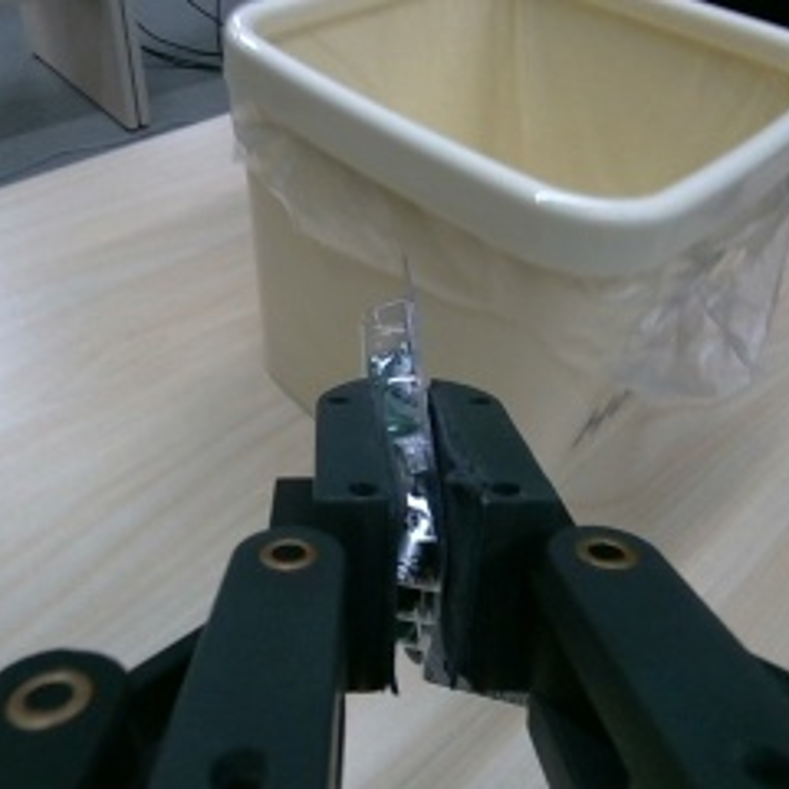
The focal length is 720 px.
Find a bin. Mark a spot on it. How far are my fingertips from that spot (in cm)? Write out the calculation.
Where the fingertips would meet: pixel (409, 442), depth ≈ 11.4 cm
Bin: pixel (471, 126), depth ≈ 33.4 cm
Forward = object depth - fingertip depth = 33.4 - 11.4 = 22.0 cm
Right of the fingertips ≈ 4.8 cm
Down from the fingertips ≈ -13.4 cm
Straight-line distance = √(forward² + right² + down²) = √(22.0² + 4.8² + (-13.4)²) = 26.2 cm
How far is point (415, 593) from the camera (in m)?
0.090
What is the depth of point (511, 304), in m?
0.185
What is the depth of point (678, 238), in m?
0.168
